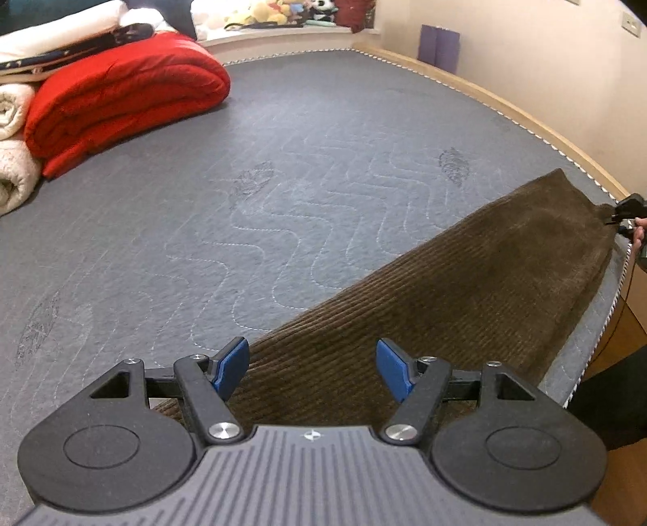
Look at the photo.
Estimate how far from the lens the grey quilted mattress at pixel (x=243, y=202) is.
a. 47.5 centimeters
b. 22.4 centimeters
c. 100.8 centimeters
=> a. 47.5 centimeters
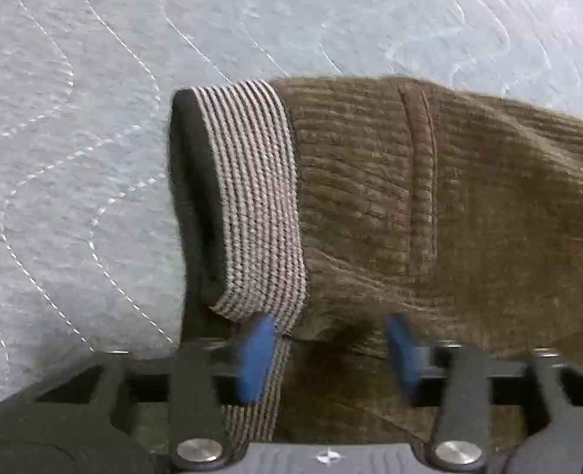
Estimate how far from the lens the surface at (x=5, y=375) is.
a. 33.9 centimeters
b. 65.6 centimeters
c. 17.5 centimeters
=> c. 17.5 centimeters
